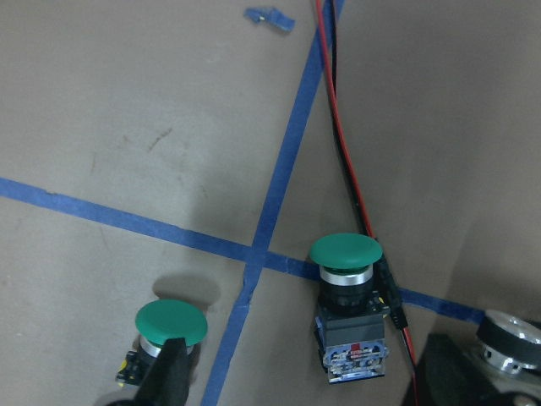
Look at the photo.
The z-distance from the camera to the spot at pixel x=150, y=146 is 0.213 m.
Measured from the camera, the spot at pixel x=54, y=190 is 0.212 m away.
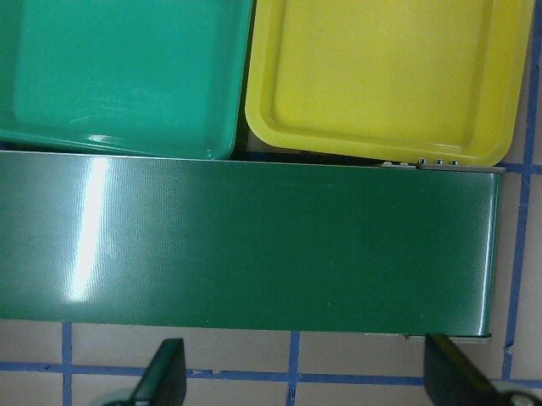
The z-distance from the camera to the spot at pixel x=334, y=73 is 0.402 m.
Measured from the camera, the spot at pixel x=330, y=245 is 0.347 m away.
